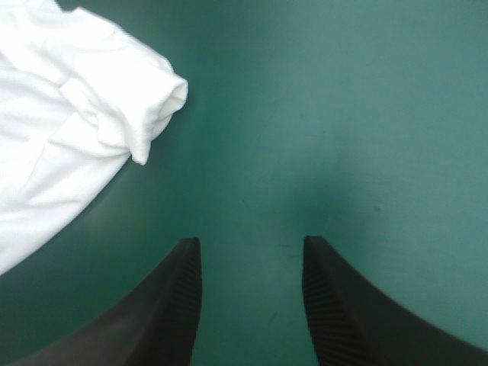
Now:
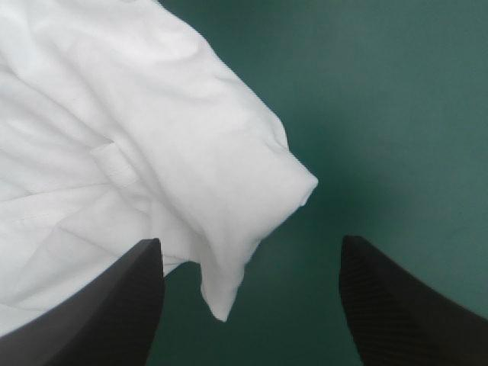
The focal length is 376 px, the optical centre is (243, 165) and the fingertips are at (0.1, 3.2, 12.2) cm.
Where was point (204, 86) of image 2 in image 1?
[116, 44]
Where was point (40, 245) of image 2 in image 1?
[38, 158]
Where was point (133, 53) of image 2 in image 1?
[77, 38]
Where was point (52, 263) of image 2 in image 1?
[46, 167]
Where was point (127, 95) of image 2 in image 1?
[74, 55]
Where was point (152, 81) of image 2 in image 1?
[87, 48]
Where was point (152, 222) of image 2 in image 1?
[100, 128]
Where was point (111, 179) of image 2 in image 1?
[72, 104]
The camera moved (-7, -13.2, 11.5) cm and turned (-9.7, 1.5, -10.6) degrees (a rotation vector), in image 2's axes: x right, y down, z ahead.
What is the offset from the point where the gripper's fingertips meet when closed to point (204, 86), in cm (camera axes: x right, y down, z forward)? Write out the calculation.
Match in image 1: (116, 44)
Lens distortion: small
With the camera's turn undone = (116, 44) rotated by (9.7, -1.5, 10.6) degrees = (127, -57)
Parallax in y = -57 − 86 = -143 px
Pixels from centre = -57 − 165 = -222 px
Depth = (focal length × move down − pixels from centre × move ahead) ÷ parallax = (376 × (-13.2) − (-222) × 11.5) ÷ (-143) = (-4963.2 − (-2553)) ÷ (-143) = -2410.2 ÷ (-143) = 16.9 cm
Right of the camera = (x − centre x) × depth ÷ focal length = (204 − 243) × 16.9 ÷ 376 = -1.8 cm
Down from the camera = (y − centre y) × depth ÷ focal length = (86 − 165) × 16.9 ÷ 376 = -3.6 cm
Offset = (right, down, depth) − fingertips = (-1.8, -3.6, 16.9) − (0.1, 3.2, 12.2) = (-1.9, -6.8, 4.7) cm
Between the fingers? no
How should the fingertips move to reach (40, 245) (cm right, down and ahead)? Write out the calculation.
Match in image 1: (38, 158)
Lens distortion: small
With the camera's turn undone = (38, 158) rotated by (9.7, -1.5, 10.6) degrees = (30, 53)
Parallax in y = 53 − 245 = -192 px
Pixels from centre = 53 − 165 = -112 px
Depth = (focal length × move down − pixels from centre × move ahead) ÷ parallax = (376 × (-13.2) − (-112) × 11.5) ÷ (-192) = (-4963.2 − (-1288)) ÷ (-192) = -3675.2 ÷ (-192) = 19.1 cm
Right of the camera = (x − centre x) × depth ÷ focal length = (40 − 243) × 19.1 ÷ 376 = -10.3 cm
Down from the camera = (y − centre y) × depth ÷ focal length = (245 − 165) × 19.1 ÷ 376 = 4.1 cm
Offset = (right, down, depth) − fingertips = (-10.3, 4.1, 19.1) − (0.1, 3.2, 12.2) = (-10.4, 0.9, 6.9) cm
Between the fingers? no
